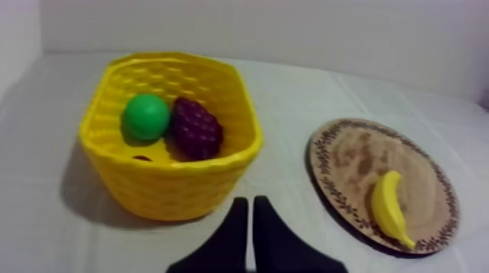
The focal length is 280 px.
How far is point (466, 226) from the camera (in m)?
0.338
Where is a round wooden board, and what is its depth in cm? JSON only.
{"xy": [359, 156], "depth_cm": 43.9}
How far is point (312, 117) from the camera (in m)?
0.515
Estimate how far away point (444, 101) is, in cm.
70.6
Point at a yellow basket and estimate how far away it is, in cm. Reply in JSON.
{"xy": [171, 184], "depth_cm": 23.6}
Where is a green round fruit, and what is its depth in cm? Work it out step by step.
Pixel: (145, 116)
Edge pixels: (136, 141), (155, 95)
Apparent size = sqrt((155 - 136)**2 + (141 - 95)**2) = 50 px
Real size ~ 6.8 cm
Distance = focal length * real size / apparent size = 280 * 6.8 / 50 = 38.1 cm
